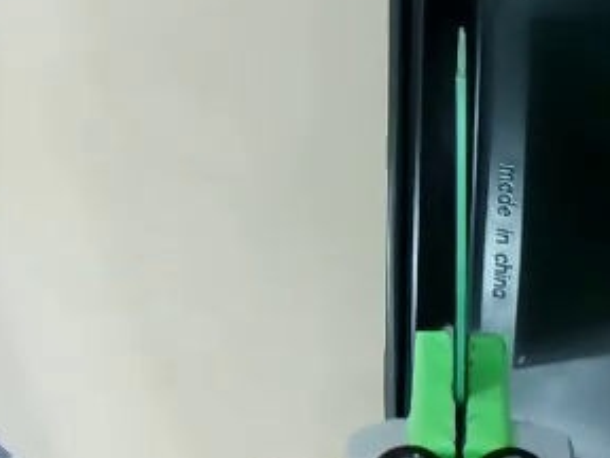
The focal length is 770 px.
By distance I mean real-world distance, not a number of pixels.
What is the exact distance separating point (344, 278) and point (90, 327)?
195 mm

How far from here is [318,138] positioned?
0.866 feet

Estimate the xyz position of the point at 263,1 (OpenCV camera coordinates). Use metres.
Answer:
(-0.016, -0.081, 0.264)

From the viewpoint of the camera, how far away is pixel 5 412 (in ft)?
1.799

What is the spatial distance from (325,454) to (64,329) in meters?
0.196

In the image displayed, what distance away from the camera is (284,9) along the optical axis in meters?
0.259

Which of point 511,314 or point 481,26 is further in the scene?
point 511,314

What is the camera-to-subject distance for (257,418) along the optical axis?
0.334 meters

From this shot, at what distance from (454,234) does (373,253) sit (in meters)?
0.048

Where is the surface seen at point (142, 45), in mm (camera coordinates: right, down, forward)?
(-71, -77, 315)

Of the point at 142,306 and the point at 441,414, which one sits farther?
the point at 142,306

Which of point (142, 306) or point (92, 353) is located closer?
point (142, 306)

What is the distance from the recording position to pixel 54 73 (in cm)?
36.8

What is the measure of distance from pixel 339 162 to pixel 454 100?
0.206 feet

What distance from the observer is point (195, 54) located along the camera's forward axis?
0.294 metres

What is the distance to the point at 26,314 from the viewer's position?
0.465 m

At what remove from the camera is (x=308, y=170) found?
0.271 m
